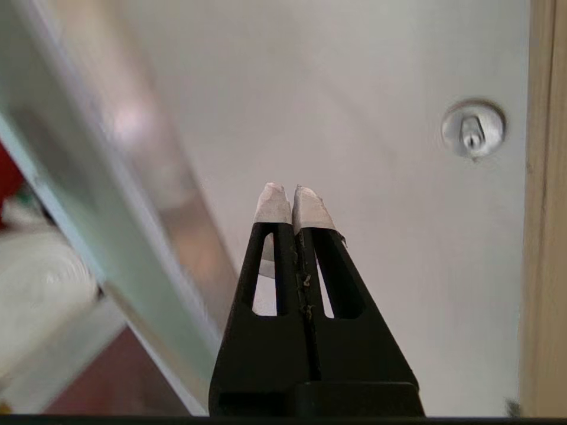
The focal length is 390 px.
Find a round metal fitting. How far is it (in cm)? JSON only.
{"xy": [473, 129], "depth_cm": 35.9}
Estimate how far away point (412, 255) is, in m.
0.463
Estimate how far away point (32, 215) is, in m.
0.684
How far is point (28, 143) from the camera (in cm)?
60.5
